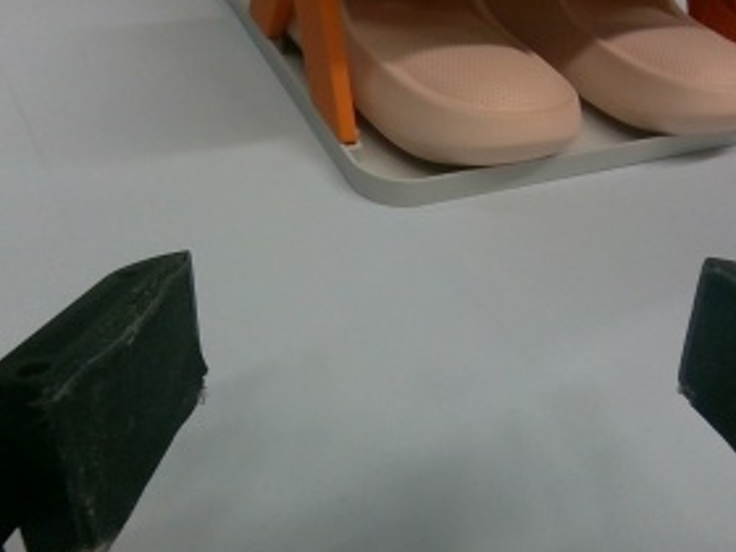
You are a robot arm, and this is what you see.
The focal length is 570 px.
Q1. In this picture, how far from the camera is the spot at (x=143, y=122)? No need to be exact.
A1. 252 mm

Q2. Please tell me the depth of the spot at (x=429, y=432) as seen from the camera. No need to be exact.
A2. 152 mm

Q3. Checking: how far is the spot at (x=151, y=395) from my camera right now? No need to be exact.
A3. 81 mm

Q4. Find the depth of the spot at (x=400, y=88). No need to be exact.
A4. 224 mm

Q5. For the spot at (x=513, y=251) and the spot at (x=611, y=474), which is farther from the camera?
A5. The spot at (x=513, y=251)

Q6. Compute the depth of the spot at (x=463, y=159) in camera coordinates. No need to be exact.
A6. 220 mm

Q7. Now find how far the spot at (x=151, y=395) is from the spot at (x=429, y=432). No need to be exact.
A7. 89 mm

